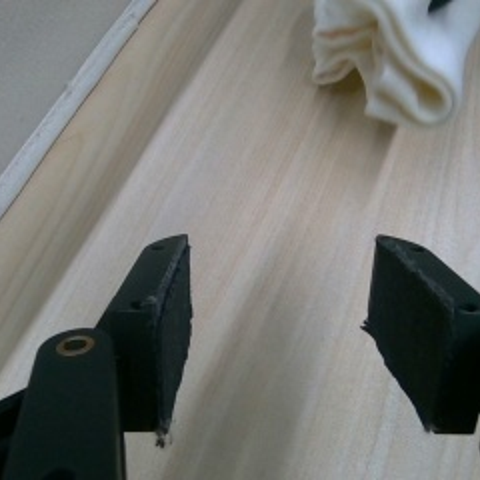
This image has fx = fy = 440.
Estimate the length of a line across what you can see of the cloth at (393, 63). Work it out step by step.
Physical size ≈ 6.1 cm
Edges: (317, 63), (463, 63)
Size in pixels = 463 − 317 = 146 px
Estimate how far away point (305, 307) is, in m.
0.164
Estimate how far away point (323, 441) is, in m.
0.147
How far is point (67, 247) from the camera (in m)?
0.169
